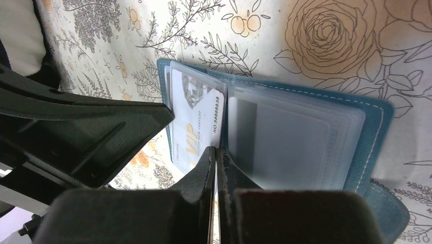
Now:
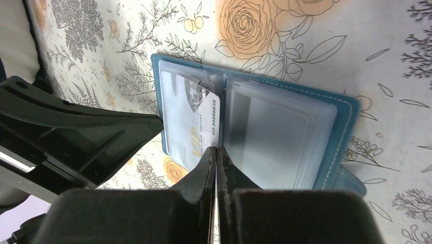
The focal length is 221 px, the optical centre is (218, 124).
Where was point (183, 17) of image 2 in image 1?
[230, 14]
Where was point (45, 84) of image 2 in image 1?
[52, 70]
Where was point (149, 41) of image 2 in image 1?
[179, 38]
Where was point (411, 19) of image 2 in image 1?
out of view
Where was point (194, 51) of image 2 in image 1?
[243, 58]
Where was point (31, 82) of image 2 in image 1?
[36, 69]
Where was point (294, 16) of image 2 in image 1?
[417, 29]
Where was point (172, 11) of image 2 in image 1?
[216, 5]
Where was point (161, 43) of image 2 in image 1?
[195, 44]
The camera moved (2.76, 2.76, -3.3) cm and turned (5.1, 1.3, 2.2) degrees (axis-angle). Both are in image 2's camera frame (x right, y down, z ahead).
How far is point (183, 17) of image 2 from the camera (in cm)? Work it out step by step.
Match in image 1: (230, 14)
Lens distortion: small
With the camera's turn undone = (230, 14) rotated by (-5.1, -1.3, -2.2) degrees = (221, 37)
Disparity in x = 221 - 183 = 38 px
Pixels from centre = 221 - 218 = 3 px
Depth = (focal length · move right - pixels from centre · move ahead) / disparity = (221 · 2.76 - 3 · (-3.3)) / 38 = (609.96 - (-9.9)) / 38 = 619.86 / 38 = 16.3 cm
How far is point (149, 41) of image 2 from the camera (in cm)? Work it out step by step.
Match in image 1: (179, 38)
Lens distortion: small
With the camera's turn undone = (179, 38) rotated by (-5.1, -1.3, -2.2) degrees = (172, 61)
Disparity in x = 172 - 149 = 23 px
Pixels from centre = 172 - 218 = -46 px
Depth = (focal length · move right - pixels from centre · move ahead) / disparity = (221 · 2.76 - (-46) · (-3.3)) / 23 = (609.96 - 151.8) / 23 = 458.16 / 23 = 19.9 cm
